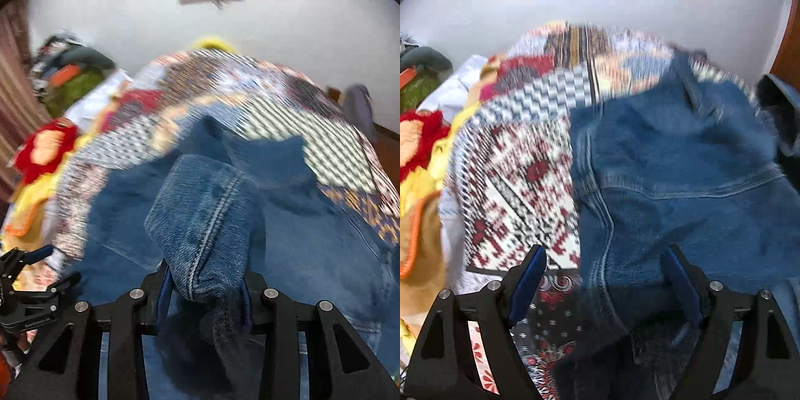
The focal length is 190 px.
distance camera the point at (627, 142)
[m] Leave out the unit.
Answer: 0.191
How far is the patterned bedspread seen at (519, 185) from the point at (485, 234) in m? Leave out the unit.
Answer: 0.076
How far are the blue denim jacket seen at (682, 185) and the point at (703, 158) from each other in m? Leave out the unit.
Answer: 0.052
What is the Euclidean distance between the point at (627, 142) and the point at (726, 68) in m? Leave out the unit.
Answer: 1.983
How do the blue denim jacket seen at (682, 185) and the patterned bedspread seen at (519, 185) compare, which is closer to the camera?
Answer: blue denim jacket
